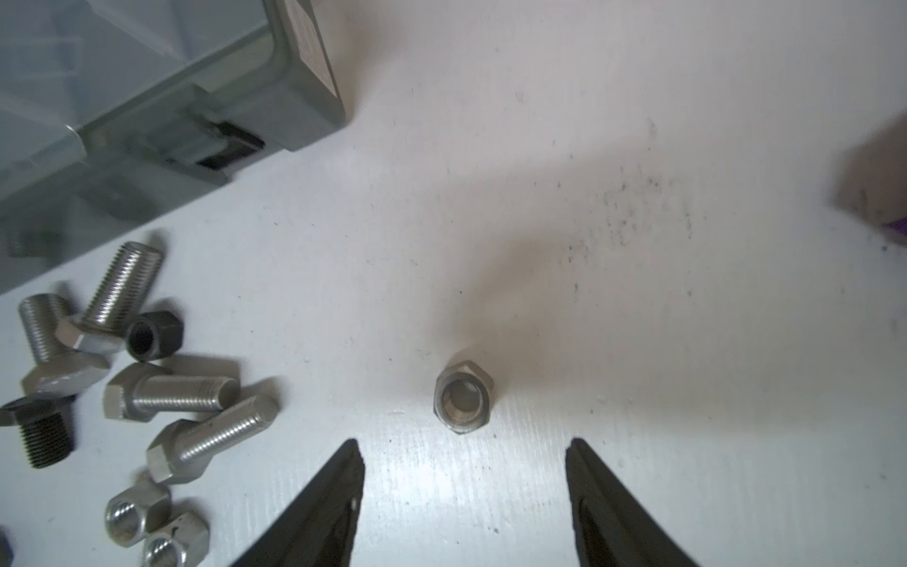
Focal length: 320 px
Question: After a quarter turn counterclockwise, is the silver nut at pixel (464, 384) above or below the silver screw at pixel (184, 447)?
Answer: above

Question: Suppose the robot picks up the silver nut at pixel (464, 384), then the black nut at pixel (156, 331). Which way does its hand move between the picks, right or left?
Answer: left

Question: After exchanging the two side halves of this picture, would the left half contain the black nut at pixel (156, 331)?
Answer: no

